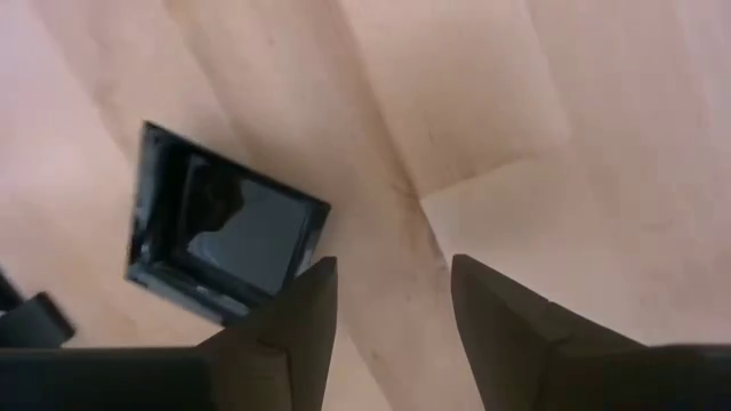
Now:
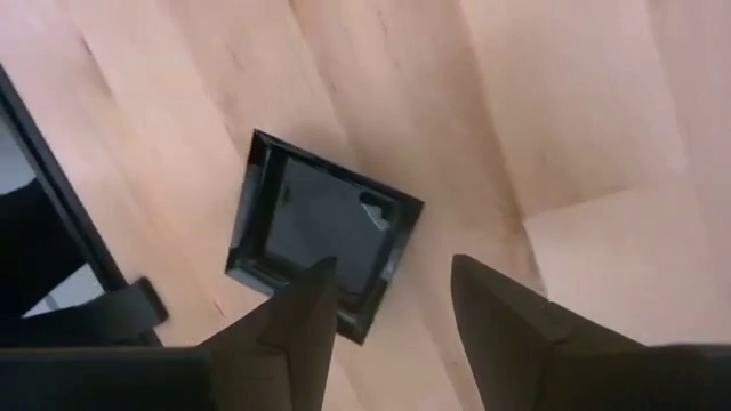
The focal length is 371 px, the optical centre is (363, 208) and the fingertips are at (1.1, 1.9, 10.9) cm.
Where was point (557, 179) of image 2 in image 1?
[449, 154]
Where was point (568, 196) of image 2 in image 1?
[461, 172]
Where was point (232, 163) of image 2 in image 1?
[116, 161]
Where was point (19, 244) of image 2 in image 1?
out of view
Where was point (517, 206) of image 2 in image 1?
[414, 185]
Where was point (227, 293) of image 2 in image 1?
[134, 301]
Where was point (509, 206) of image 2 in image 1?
[406, 186]
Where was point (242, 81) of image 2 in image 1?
[115, 68]
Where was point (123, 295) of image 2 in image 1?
[23, 313]
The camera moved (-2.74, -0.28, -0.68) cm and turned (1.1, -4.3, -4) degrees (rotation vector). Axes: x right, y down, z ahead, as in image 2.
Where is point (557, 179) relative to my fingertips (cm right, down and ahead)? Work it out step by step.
Same point in image 1: (449, 154)
Lens distortion: small
Corrected for the turn = (449, 154) rotated by (-1.1, 4.3, 4) degrees = (482, 167)
Disparity in x = 482 − 557 = -75 px
Pixels from centre = 482 − 363 = 119 px
Depth = (focal length × move right − pixels from centre × move ahead) ÷ disparity = (371 × (-2.74) − 119 × (-0.68)) ÷ (-75) = (-1016.54 − (-80.92)) ÷ (-75) = -935.62 ÷ (-75) = 12.5 cm
Right of the camera = (x − centre x) × depth ÷ focal length = (557 − 363) × 12.5 ÷ 371 = 6.5 cm
Down from the camera = (y − centre y) × depth ÷ focal length = (179 − 208) × 12.5 ÷ 371 = -1.0 cm
Offset = (right, down, depth) − fingertips = (6.5, -1.0, 12.5) − (1.1, 1.9, 10.9) = (5.4, -2.9, 1.6) cm
Between the fingers? no
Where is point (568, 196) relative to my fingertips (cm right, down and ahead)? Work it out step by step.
Same point in image 1: (461, 172)
Lens distortion: small
Corrected for the turn = (461, 172) rotated by (-1.1, 4.3, 4) degrees = (493, 186)
Disparity in x = 493 − 568 = -75 px
Pixels from centre = 493 − 363 = 130 px
Depth = (focal length × move right − pixels from centre × move ahead) ÷ disparity = (371 × (-2.74) − 130 × (-0.68)) ÷ (-75) = (-1016.54 − (-88.4)) ÷ (-75) = -928.14 ÷ (-75) = 12.4 cm
Right of the camera = (x − centre x) × depth ÷ focal length = (568 − 363) × 12.4 ÷ 371 = 6.9 cm
Down from the camera = (y − centre y) × depth ÷ focal length = (196 − 208) × 12.4 ÷ 371 = -0.4 cm
Offset = (right, down, depth) − fingertips = (6.9, -0.4, 12.4) − (1.1, 1.9, 10.9) = (5.8, -2.3, 1.5) cm
Between the fingers? no
